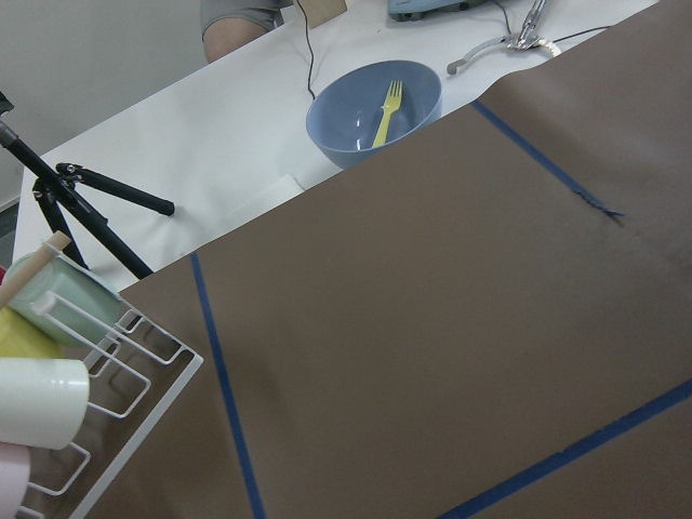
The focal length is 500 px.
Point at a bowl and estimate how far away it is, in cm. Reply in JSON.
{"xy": [344, 116], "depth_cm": 75.4}
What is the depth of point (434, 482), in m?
0.382
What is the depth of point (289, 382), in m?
0.473
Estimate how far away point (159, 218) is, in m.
0.859
